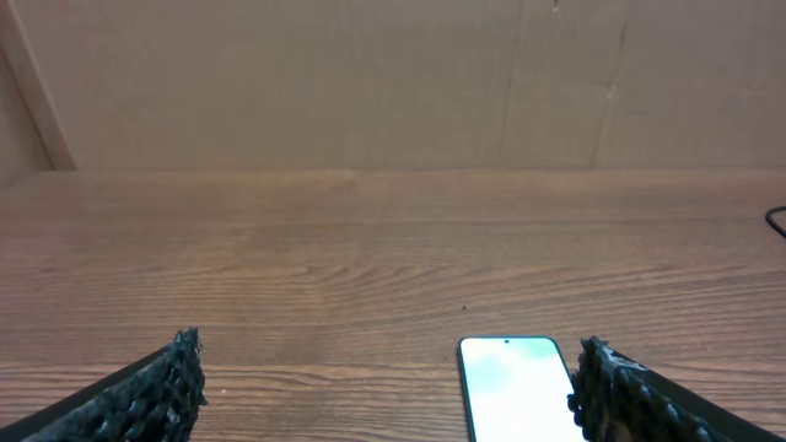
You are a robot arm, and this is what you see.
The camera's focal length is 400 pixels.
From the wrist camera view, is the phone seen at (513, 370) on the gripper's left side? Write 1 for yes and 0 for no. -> 0
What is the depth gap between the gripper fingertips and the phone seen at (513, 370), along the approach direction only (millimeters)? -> 140
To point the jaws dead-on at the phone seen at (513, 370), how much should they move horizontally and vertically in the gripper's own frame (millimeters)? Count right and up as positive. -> (87, -150)
